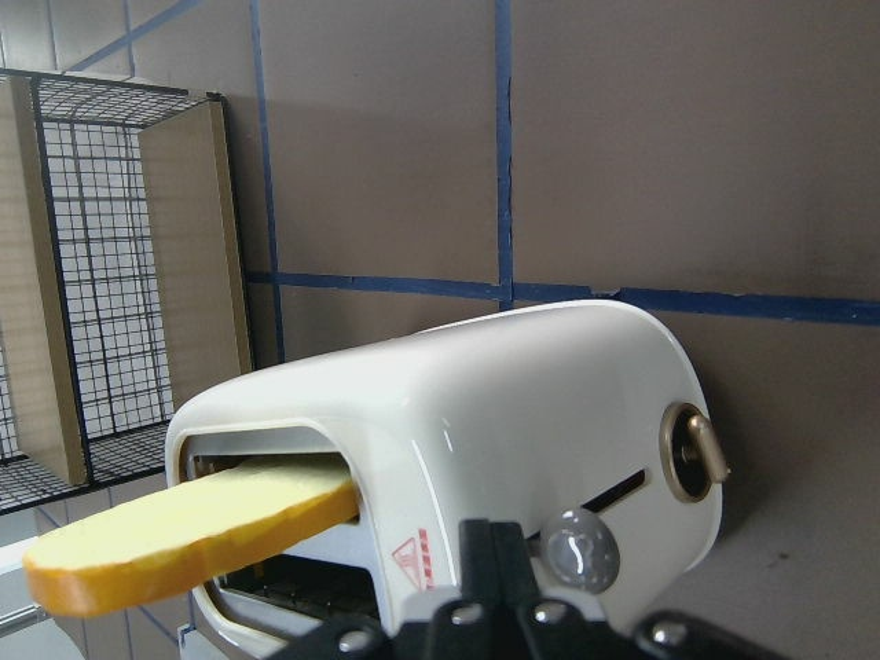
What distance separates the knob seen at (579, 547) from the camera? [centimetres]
17.5 cm

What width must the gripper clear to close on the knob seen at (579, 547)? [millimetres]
23 mm

